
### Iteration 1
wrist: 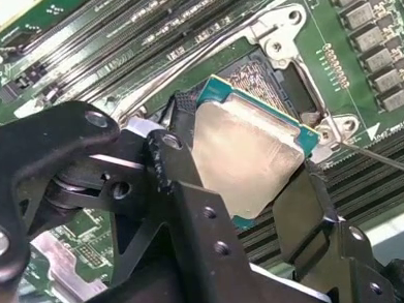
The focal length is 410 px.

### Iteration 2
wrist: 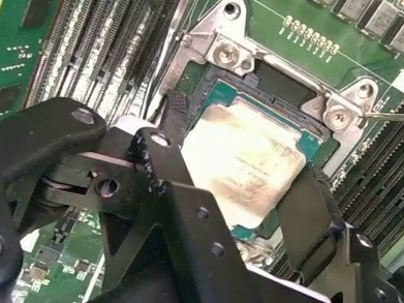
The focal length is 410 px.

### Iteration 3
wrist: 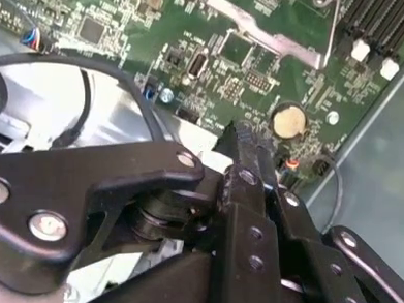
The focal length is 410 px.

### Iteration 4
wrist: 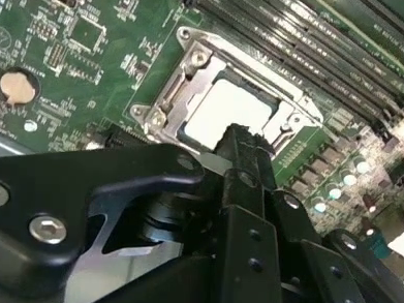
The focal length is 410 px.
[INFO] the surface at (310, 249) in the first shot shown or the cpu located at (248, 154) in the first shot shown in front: The surface at (310, 249) in the first shot shown
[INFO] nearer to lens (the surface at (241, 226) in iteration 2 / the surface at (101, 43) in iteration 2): The surface at (101, 43) in iteration 2
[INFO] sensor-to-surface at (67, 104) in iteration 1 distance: 0.11 meters
